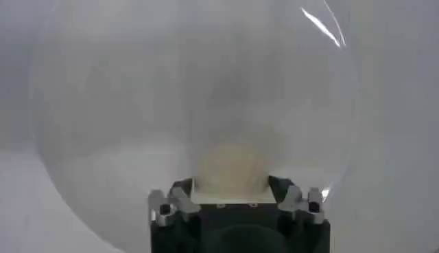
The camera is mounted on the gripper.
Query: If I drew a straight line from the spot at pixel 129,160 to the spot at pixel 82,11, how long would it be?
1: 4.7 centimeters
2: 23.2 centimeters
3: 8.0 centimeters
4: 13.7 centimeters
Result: 4
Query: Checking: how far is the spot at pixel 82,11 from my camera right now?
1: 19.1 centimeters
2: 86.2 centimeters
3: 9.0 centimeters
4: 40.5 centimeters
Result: 1
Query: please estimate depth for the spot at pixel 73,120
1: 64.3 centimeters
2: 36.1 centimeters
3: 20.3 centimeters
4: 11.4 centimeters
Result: 3
